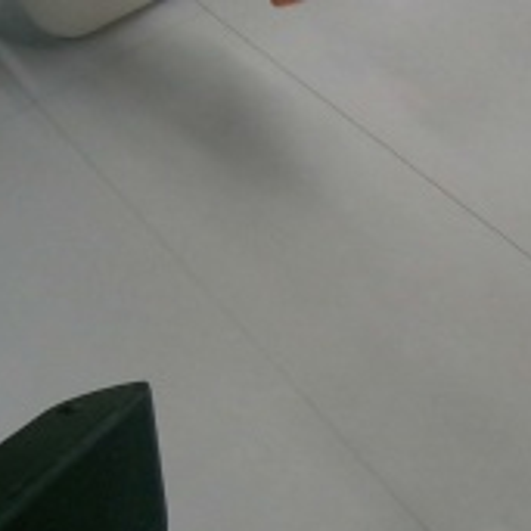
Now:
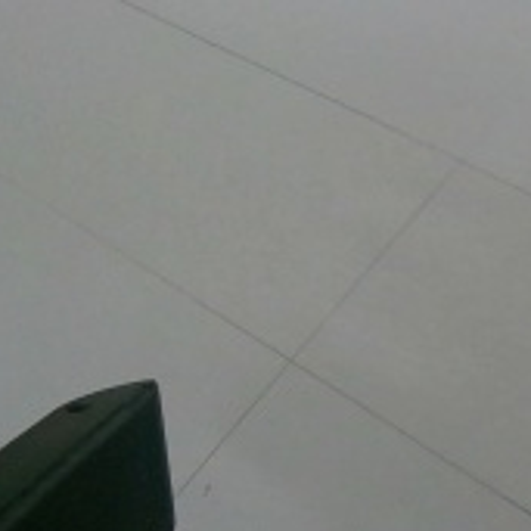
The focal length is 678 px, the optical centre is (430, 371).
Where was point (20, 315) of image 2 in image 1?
[235, 492]
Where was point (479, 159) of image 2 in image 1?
out of view
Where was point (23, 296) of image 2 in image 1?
[240, 470]
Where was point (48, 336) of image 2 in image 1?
[260, 527]
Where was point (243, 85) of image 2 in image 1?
[497, 266]
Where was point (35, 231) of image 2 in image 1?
[262, 395]
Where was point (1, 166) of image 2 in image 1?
[238, 309]
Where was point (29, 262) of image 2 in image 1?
[252, 431]
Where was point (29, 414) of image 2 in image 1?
out of view
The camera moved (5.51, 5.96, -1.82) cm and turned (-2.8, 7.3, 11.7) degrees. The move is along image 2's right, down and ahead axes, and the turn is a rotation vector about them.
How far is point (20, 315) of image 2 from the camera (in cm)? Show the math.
In image 1: (235, 492)
Lens distortion: small
With the camera's turn undone = (235, 492) rotated by (2.8, -7.3, -11.7) degrees = (167, 510)
Disparity in y = 510 − 315 = 195 px
Pixels from centre = 510 − 371 = 139 px
Depth = (focal length × move down − pixels from centre × move ahead) / disparity = (678 × 5.96 − 139 × (-1.82)) / 195 = (4040.88 − (-252.98)) / 195 = 4293.86 / 195 = 22.0 cm
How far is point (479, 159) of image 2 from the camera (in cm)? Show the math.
In image 1: out of view, so can't triangulate
Estimated depth ≈ 23.5 cm
